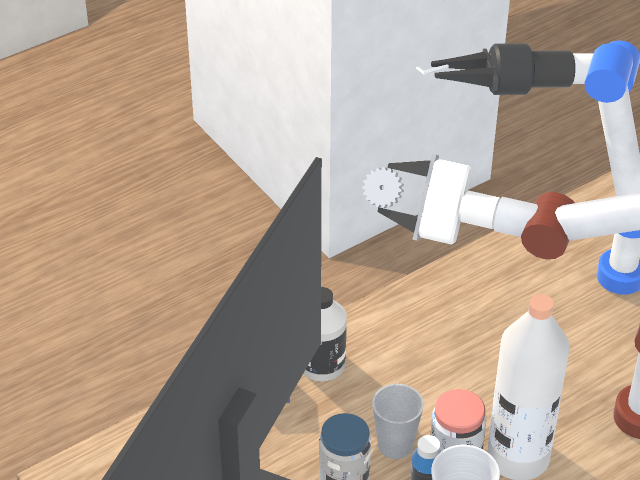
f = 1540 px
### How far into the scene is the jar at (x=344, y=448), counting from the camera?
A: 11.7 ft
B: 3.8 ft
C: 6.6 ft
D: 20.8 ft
C

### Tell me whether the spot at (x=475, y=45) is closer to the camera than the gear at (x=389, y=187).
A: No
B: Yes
A

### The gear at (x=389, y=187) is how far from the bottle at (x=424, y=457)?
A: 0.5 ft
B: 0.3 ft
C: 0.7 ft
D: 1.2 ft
D

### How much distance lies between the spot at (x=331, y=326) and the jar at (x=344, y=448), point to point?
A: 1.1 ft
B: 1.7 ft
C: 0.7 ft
C

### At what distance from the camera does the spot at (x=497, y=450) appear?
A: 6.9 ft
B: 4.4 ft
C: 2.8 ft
A

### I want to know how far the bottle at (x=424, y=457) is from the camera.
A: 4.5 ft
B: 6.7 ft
B

